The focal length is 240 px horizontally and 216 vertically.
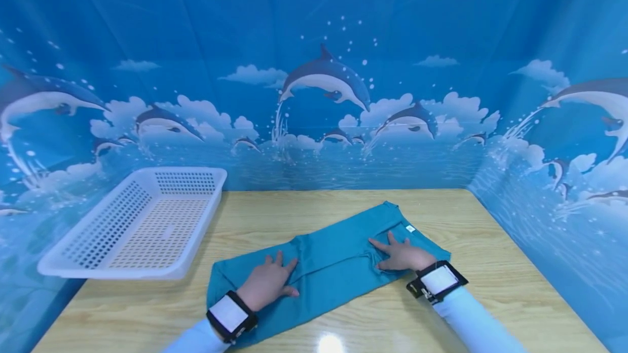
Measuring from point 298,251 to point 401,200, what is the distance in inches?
14.19

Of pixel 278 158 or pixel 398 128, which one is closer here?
pixel 398 128

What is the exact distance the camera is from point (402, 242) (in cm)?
58.7

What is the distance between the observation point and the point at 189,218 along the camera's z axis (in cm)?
65.2

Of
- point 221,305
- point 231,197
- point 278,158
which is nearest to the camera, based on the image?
point 221,305

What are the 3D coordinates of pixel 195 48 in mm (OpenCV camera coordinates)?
(-219, -262, 444)

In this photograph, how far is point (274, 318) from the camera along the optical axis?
17.70 inches

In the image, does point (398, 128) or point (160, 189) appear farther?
point (160, 189)

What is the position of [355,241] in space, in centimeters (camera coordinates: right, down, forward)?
(10.4, 17.7, 59.3)

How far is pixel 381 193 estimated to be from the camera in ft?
2.48

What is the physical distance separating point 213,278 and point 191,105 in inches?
16.64

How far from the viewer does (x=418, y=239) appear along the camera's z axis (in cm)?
60.7

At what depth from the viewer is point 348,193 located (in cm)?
75.3

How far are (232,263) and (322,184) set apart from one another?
0.35 m

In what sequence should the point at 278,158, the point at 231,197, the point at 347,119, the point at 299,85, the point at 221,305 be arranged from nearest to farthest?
1. the point at 221,305
2. the point at 299,85
3. the point at 347,119
4. the point at 278,158
5. the point at 231,197

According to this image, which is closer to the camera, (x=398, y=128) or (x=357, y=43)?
(x=357, y=43)

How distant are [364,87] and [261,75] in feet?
0.69

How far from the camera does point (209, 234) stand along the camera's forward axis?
2.030ft

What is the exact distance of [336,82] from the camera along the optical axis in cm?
49.1

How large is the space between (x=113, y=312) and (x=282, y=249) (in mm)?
342

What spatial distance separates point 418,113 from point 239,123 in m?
0.42

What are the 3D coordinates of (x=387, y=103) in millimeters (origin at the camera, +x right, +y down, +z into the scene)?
(163, -178, 534)

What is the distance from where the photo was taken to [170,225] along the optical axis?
0.63m
